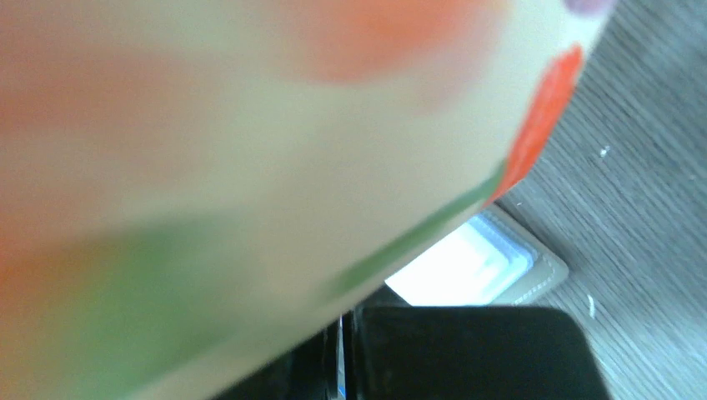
Question: Which is the more distant of the surface at x=431, y=262 and the surface at x=570, y=303?
Answer: The surface at x=431, y=262

Question: Which is the more distant of the surface at x=686, y=112 and the surface at x=583, y=285?
Answer: The surface at x=583, y=285

Question: Which is the more distant of the surface at x=678, y=323 and the surface at x=612, y=379?
Answer: The surface at x=612, y=379

